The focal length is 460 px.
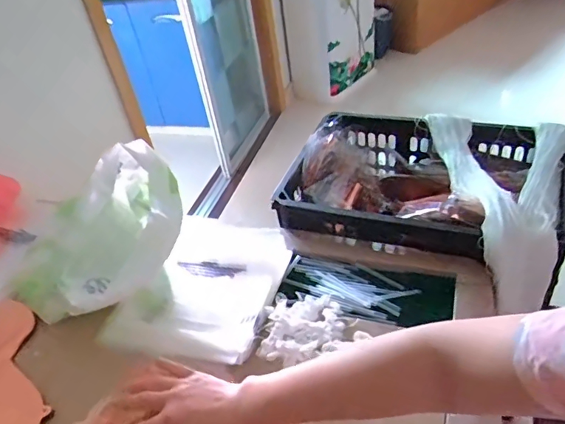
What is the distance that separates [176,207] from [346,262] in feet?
0.875

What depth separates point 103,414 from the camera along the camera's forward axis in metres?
0.532

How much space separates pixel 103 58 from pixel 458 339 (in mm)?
1261

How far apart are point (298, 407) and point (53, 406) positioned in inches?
12.47

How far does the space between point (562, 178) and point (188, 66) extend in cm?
207.1

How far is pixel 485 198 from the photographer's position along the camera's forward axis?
66.2 cm

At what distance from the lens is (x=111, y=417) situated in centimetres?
52.5

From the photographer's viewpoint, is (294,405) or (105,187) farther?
(105,187)

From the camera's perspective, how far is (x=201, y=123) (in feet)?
8.679

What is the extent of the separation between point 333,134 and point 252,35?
74.31 inches

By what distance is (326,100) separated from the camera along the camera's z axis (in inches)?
106.95

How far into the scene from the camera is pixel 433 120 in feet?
2.854

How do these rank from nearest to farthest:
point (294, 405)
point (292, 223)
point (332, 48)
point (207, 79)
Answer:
1. point (294, 405)
2. point (292, 223)
3. point (207, 79)
4. point (332, 48)

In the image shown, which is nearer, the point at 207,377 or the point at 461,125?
the point at 207,377

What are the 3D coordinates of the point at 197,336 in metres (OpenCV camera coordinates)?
(-0.110, 0.162, 0.607)

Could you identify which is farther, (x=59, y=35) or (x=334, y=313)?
(x=59, y=35)

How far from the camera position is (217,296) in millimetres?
681

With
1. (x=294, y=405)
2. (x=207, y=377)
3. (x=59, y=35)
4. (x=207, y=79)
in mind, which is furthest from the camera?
(x=207, y=79)

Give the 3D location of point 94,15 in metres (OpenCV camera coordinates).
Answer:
(-0.511, -0.535, 1.270)

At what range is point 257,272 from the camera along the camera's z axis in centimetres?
67.7

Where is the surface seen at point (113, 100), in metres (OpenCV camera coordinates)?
(-0.504, -0.334, 1.390)

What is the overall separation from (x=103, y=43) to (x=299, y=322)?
3.561 feet

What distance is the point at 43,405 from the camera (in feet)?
1.850
